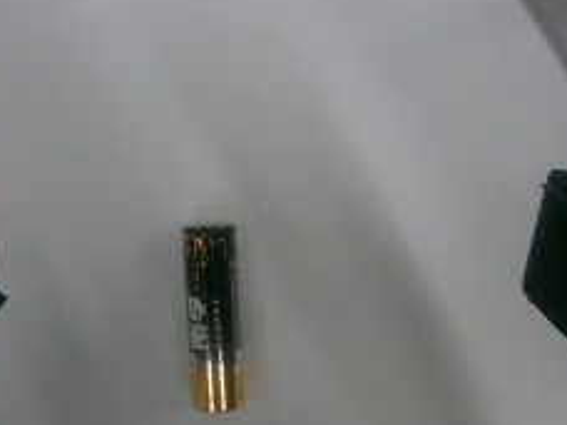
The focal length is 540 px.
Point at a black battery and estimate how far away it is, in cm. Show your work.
Position in the image: (212, 319)
Endpoints: (208, 227), (218, 411)
Apparent size = sqrt((218 - 208)**2 + (411 - 227)**2) = 184 px
Actual size ~ 4.8 cm
Depth = focal length * actual size / apparent size = 540 * 4.8 / 184 = 14.1 cm
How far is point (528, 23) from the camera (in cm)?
14.2
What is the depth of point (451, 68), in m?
0.14
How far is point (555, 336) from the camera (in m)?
0.14
